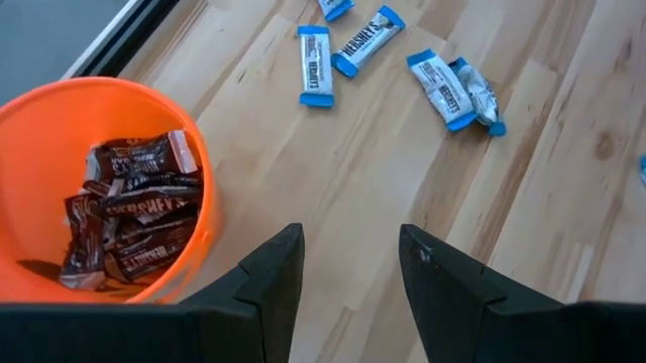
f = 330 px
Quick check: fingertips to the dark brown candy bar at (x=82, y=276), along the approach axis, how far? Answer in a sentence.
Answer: Looking down the gripper's axis, the fingertips are behind the dark brown candy bar at (x=82, y=276) by 8.7 cm.
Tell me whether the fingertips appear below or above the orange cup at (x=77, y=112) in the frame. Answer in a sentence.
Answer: In the frame, the fingertips are below the orange cup at (x=77, y=112).
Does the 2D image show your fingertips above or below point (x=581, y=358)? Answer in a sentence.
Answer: The fingertips appear above point (x=581, y=358) in the 2D image.
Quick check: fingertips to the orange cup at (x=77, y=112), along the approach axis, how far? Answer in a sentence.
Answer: Looking down the gripper's axis, the fingertips are behind the orange cup at (x=77, y=112) by 12.7 cm.
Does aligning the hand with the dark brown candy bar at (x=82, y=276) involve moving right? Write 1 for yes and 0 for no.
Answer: 0
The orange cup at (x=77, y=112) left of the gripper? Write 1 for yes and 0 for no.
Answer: 1
